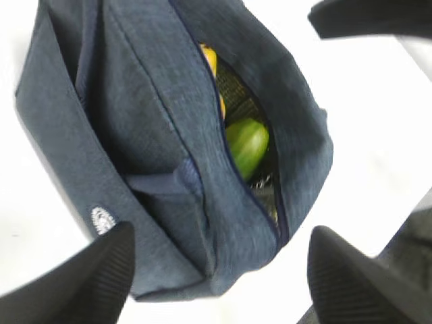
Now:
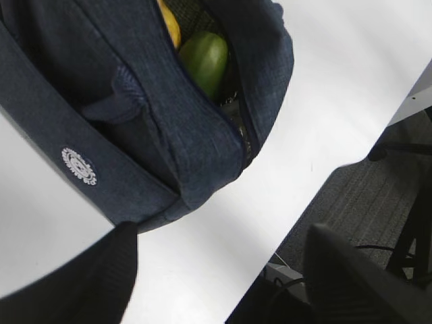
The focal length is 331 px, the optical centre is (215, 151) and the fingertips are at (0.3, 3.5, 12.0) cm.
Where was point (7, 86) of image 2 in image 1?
[56, 138]
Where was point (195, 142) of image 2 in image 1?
[237, 237]
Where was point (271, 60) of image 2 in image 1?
[312, 159]
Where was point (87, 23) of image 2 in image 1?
[165, 115]
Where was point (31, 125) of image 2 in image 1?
[68, 178]
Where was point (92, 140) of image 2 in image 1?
[129, 208]
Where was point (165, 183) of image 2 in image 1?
[193, 264]
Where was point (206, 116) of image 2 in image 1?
[247, 208]
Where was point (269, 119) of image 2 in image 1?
[302, 213]
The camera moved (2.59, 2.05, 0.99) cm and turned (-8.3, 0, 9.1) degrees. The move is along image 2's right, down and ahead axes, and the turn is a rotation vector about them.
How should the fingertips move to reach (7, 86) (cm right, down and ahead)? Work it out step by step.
Same point in image 1: (56, 138)
Lens distortion: small
With the camera's turn undone = (56, 138) rotated by (8.3, 0, -9.1) degrees = (50, 115)
Disparity in x = 50 - 7 = 43 px
Pixels from centre = 50 - 215 = -165 px
Depth = (focal length · move right - pixels from centre · move ahead) / disparity = (331 · 2.59 - (-165) · 0.99) / 43 = (857.29 - (-163.35)) / 43 = 1020.64 / 43 = 23.7 cm
Right of the camera = (x - centre x) · depth / focal length = (7 - 215) · 23.7 / 331 = -14.9 cm
Down from the camera = (y - centre y) · depth / focal length = (86 - 151) · 23.7 / 331 = -4.7 cm
Offset = (right, down, depth) - fingertips = (-14.9, -4.7, 23.7) - (0.3, 3.5, 12.0) = (-15.2, -8.2, 11.7) cm
If I closed now, would that point be between the fingertips? no
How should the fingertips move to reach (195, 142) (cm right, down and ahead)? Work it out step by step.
Same point in image 1: (237, 237)
Lens distortion: small
With the camera's turn undone = (237, 237) rotated by (8.3, 0, -9.1) degrees = (246, 183)
Disparity in x = 246 - 195 = 51 px
Pixels from centre = 246 - 215 = 31 px
Depth = (focal length · move right - pixels from centre · move ahead) / disparity = (331 · 2.59 - 31 · 0.99) / 51 = (857.29 - 30.69) / 51 = 826.6 / 51 = 16.2 cm
Right of the camera = (x - centre x) · depth / focal length = (195 - 215) · 16.2 / 331 = -1.0 cm
Down from the camera = (y - centre y) · depth / focal length = (142 - 151) · 16.2 / 331 = -0.4 cm
Offset = (right, down, depth) - fingertips = (-1.0, -0.4, 16.2) - (0.3, 3.5, 12.0) = (-1.3, -3.9, 4.2) cm
If I closed now, would that point be between the fingertips? no
